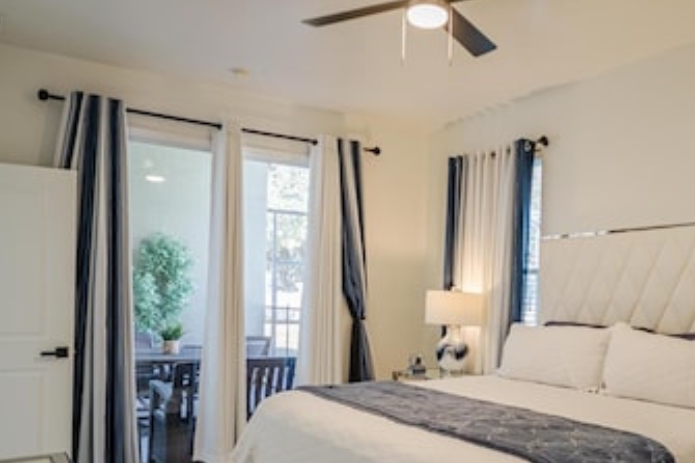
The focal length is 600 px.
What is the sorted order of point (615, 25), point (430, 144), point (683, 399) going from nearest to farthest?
1. point (683, 399)
2. point (615, 25)
3. point (430, 144)

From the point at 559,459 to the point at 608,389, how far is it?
4.79 feet

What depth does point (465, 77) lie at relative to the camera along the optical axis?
4.30 m

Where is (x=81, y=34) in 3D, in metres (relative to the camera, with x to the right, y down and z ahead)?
(-1.53, -1.14, 4.06)

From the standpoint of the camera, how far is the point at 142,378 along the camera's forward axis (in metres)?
5.91

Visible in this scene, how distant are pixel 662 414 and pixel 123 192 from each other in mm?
3657

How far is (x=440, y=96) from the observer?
15.6 ft

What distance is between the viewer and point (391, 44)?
152 inches

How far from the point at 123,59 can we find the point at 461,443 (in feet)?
11.6

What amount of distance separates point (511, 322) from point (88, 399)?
2960 mm

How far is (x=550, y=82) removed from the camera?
424cm

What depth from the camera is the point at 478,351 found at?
480 cm

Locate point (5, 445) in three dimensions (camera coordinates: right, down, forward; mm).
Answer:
(-2020, 1310, 3920)

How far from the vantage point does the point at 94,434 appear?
4.17 metres

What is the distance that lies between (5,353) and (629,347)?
3677mm

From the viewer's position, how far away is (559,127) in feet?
14.1

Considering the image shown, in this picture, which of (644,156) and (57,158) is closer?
(644,156)

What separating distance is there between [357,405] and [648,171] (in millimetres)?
2371

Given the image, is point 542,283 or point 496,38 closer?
point 496,38

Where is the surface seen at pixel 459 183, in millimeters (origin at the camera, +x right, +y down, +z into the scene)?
(989, -402, 5175)

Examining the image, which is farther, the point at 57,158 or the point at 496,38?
the point at 57,158

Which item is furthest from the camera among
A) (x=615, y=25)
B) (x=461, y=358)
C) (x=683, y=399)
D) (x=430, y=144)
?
(x=430, y=144)

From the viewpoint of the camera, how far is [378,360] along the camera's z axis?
17.8 ft
